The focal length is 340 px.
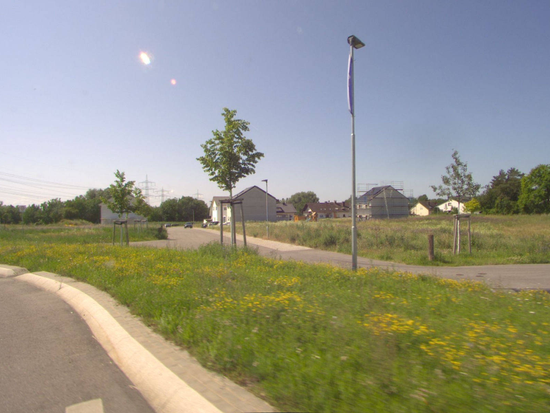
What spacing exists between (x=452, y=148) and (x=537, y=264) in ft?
17.7

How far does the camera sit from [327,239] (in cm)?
1948

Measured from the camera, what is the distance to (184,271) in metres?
6.97

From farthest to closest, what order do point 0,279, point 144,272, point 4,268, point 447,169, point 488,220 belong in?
1. point 488,220
2. point 447,169
3. point 4,268
4. point 0,279
5. point 144,272

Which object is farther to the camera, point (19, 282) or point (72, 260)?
point (72, 260)

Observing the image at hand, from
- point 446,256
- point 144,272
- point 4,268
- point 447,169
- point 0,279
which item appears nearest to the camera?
point 144,272

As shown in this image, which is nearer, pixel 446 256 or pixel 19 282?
pixel 19 282

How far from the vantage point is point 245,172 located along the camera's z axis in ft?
34.0

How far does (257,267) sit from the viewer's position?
7695mm

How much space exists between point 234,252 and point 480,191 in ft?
35.9

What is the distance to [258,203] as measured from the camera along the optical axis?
253ft

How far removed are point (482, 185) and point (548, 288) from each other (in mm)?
6864

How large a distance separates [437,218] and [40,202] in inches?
2381

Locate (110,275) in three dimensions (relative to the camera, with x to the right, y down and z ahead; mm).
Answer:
(-3285, 1328, 6754)

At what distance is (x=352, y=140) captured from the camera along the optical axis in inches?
371

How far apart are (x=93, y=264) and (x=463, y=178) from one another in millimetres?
13991

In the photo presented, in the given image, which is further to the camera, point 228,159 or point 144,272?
point 228,159

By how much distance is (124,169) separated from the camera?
1860 cm

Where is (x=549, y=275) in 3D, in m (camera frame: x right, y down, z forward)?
(7.92, 1.92, 9.59)

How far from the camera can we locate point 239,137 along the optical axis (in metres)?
10.4

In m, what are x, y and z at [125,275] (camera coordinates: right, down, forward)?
(-2.95, 1.31, 6.68)

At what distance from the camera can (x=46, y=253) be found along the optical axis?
9712 millimetres

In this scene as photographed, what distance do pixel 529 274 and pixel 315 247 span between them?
1152cm
